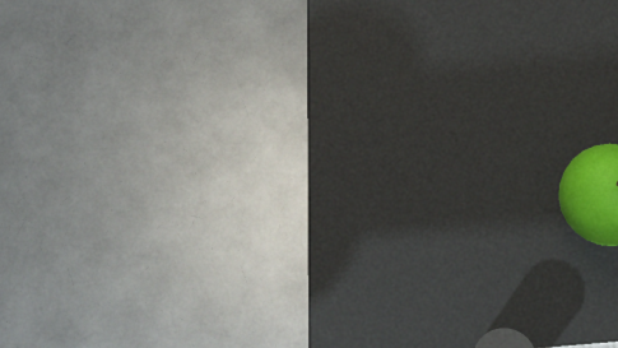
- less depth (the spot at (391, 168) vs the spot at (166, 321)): spot at (391, 168)
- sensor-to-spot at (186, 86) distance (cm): 188
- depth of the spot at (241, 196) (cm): 184
